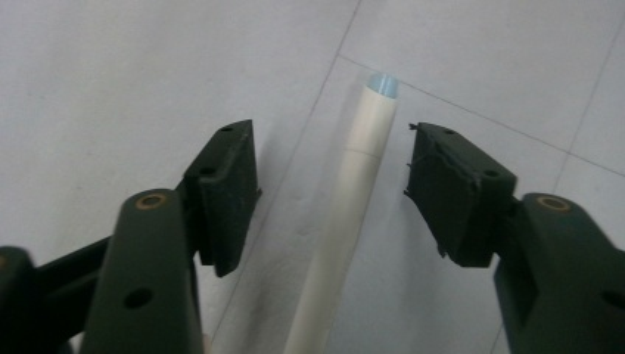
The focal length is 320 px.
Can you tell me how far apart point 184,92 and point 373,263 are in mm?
92

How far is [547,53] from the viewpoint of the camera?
4.57 inches

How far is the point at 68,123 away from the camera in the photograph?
116 mm

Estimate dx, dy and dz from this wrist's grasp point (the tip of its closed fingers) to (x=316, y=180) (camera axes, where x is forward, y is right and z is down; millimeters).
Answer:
(7, -3, 6)

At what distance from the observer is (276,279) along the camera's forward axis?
114mm

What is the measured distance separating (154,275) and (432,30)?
0.118 m

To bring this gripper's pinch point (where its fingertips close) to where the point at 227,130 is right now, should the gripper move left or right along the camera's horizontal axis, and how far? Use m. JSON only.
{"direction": "left", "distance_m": 0.030}

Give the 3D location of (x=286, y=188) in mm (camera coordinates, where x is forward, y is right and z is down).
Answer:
(115, -9, 4)

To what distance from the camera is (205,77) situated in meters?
0.116

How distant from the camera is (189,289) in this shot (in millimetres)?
51

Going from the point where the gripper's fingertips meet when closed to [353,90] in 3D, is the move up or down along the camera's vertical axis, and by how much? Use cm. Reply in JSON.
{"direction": "up", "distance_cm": 2.7}

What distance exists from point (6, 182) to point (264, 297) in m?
0.103

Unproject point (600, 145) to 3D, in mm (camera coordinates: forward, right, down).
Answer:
(115, 104, -12)

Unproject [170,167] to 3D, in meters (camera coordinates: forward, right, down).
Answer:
(0.116, -0.052, -0.004)

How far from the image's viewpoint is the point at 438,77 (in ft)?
0.381

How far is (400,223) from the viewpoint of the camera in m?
0.114

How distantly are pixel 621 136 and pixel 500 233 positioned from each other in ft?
0.279

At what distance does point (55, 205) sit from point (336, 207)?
10.2 cm

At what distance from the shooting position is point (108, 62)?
11.7cm

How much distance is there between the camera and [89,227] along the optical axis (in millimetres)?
115

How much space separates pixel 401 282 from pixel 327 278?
0.090 ft

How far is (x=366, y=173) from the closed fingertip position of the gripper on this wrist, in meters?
0.014
